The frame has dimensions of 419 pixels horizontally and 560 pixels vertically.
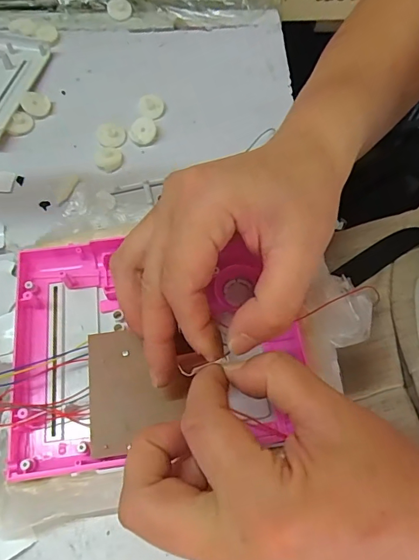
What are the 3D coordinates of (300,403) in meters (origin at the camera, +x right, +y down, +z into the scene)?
(0.037, 0.050, 0.172)

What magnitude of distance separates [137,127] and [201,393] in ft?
0.856

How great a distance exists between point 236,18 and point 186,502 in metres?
0.440

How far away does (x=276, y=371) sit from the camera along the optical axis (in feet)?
0.588

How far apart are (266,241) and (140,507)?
117 millimetres

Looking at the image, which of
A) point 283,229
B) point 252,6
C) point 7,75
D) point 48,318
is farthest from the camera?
point 252,6

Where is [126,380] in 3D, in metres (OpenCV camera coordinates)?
(-0.046, 0.056, 0.237)

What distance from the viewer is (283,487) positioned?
0.143 metres

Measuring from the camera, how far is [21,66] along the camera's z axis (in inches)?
15.26

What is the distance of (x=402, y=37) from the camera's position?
28.0cm

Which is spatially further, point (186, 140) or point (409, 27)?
point (186, 140)

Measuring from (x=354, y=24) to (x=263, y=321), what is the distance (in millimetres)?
240

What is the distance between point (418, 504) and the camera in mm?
149

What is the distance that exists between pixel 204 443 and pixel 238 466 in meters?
0.016

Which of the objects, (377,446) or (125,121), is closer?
(377,446)

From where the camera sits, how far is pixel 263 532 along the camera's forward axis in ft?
0.451

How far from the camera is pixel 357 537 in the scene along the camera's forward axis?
0.142m

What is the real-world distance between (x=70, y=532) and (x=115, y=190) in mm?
235

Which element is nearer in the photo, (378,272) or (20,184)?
(20,184)

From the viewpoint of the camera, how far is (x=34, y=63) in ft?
1.279

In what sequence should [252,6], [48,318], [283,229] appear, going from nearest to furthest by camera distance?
[283,229] → [48,318] → [252,6]

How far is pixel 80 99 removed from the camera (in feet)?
1.255

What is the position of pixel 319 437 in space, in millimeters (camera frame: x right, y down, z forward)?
(42, 60, 162)
